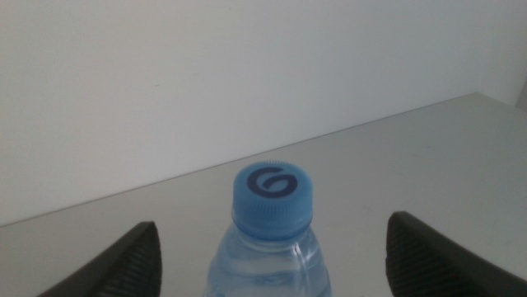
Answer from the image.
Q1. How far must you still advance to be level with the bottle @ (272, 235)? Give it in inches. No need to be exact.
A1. About 8 in along the axis.

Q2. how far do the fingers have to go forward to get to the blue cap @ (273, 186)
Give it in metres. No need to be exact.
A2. 0.27 m more.

